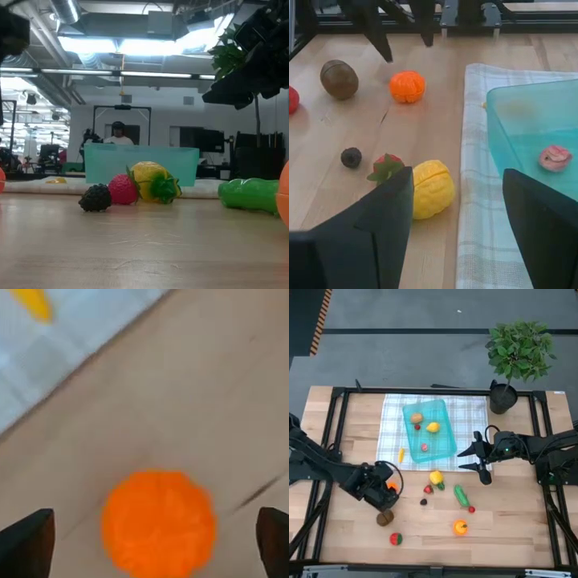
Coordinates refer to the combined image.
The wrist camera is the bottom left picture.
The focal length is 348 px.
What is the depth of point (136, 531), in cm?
13.7
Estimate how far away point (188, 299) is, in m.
0.18
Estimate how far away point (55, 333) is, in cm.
16.5
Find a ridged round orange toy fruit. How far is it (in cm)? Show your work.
Location: (160, 524)
Endpoints: (101, 527), (215, 527)
Size in pixels = 215 − 101 = 114 px
Actual size ≈ 4.8 cm
Distance from the camera = focal length × actual size ÷ size in pixels = 348 × 4.8 ÷ 114 = 14.7 cm
